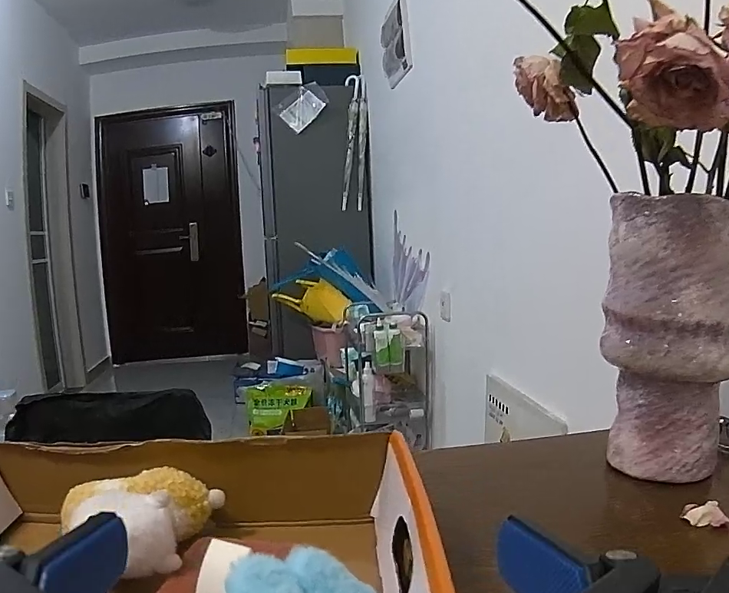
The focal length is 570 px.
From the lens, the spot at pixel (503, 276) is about 1.38 m away.
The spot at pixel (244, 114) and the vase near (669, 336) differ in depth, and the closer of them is the vase near (669, 336).
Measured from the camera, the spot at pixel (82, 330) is 3.82 m away.
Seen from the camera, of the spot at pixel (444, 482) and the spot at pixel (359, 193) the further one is the spot at pixel (359, 193).
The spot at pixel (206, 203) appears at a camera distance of 4.52 m.
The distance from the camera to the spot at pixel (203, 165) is 4.49 m.
